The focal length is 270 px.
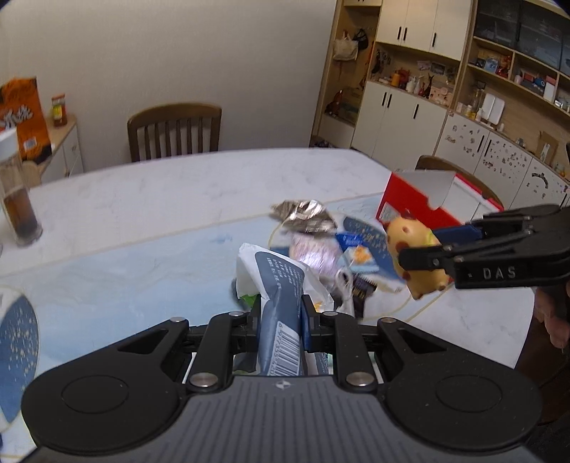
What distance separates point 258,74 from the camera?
1.15m

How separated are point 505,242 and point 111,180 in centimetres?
65.8

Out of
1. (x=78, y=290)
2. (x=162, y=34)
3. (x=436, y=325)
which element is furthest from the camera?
(x=162, y=34)

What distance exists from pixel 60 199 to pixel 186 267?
1.229 ft

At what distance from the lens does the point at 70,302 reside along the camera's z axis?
0.26 meters

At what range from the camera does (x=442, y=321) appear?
33.3 centimetres

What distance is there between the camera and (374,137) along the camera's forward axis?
8.218 feet

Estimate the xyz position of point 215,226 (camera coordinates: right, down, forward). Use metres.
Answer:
(-0.110, -0.017, 0.432)

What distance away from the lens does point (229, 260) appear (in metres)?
0.38

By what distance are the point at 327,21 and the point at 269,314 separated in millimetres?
1585

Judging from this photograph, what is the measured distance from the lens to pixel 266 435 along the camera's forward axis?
4.2 cm

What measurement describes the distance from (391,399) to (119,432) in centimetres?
6.0

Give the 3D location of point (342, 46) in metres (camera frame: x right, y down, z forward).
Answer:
(0.708, -2.254, 2.497)

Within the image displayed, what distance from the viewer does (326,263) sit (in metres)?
0.31

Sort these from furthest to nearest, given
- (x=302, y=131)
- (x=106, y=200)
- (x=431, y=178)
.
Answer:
(x=302, y=131), (x=431, y=178), (x=106, y=200)

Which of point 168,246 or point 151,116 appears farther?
point 151,116

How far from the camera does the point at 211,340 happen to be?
7.9 centimetres

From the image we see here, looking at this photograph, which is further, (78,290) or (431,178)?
(431,178)

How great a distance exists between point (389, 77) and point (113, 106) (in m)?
2.64

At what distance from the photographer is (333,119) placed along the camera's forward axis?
9.758 feet

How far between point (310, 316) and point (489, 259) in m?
0.10

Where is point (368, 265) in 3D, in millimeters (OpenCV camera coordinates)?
(132, 44, 396)

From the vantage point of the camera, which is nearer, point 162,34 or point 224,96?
point 162,34
